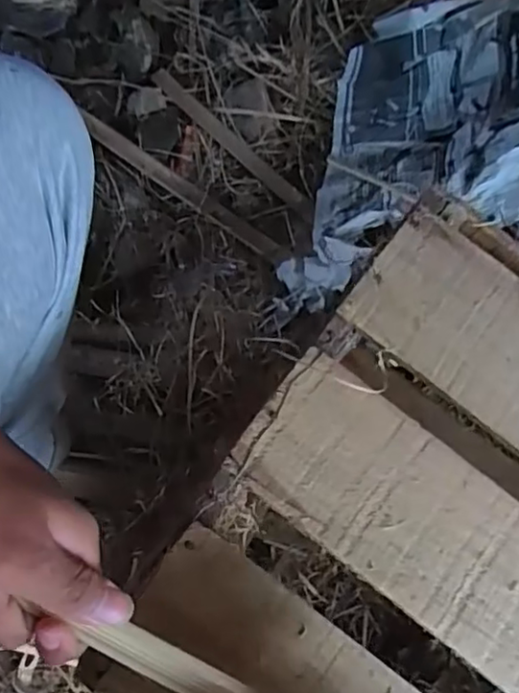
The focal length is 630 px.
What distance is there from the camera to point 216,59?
38.43 inches

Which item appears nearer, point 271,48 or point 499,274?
point 499,274

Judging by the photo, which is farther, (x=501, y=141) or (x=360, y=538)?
(x=501, y=141)

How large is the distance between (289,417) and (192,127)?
26.93 inches

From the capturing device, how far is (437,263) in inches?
16.04

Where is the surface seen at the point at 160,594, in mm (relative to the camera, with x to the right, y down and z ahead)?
(-54, 134, 320)

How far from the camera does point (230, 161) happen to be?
91.5cm

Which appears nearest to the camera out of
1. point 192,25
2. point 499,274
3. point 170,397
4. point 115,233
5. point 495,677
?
point 495,677

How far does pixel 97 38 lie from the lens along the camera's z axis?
97.6 centimetres

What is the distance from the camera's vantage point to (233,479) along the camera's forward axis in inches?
13.68

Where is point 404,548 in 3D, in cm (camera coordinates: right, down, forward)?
(7.8, 11.5, 35.2)

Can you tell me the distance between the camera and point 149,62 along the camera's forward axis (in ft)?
3.13

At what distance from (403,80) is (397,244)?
0.58 m

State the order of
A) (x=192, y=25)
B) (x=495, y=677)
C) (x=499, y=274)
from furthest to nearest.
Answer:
(x=192, y=25) > (x=499, y=274) > (x=495, y=677)

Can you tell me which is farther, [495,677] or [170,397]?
[170,397]

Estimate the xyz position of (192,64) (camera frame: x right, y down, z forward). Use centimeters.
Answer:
(-10.8, -41.2, 95.9)

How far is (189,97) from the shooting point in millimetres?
942

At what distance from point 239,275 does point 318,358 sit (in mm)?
461

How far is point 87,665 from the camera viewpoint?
31.0 centimetres

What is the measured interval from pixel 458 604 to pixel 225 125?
2.491 ft

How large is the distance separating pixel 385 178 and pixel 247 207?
0.618 feet

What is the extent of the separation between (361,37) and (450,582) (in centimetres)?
82.3

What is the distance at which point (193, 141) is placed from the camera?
0.93m
